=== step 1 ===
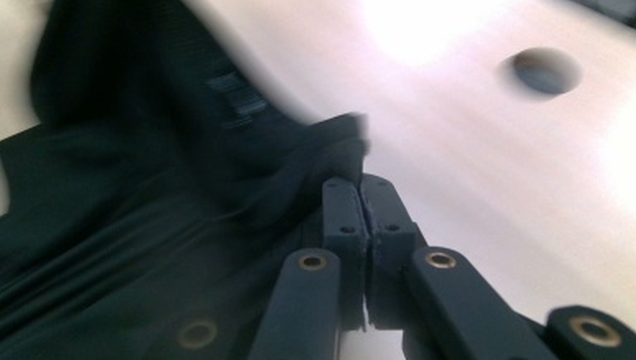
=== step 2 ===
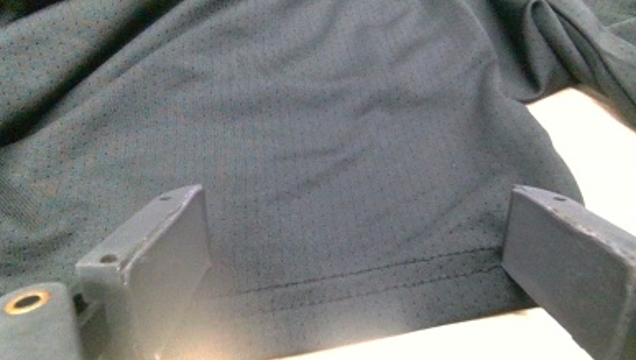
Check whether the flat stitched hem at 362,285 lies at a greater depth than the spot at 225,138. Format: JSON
{"estimate": false}
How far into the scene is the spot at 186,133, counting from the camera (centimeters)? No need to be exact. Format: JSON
{"estimate_cm": 12}
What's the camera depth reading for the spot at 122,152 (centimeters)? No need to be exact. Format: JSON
{"estimate_cm": 11}
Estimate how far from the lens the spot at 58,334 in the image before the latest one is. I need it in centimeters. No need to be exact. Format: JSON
{"estimate_cm": 19}
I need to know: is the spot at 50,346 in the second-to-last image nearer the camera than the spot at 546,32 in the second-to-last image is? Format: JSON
{"estimate": true}
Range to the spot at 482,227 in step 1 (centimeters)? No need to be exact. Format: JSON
{"estimate_cm": 22}
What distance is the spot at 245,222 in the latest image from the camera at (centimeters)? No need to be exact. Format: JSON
{"estimate_cm": 11}
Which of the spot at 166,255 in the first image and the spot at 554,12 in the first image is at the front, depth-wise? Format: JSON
{"estimate": "spot at 166,255 in the first image"}
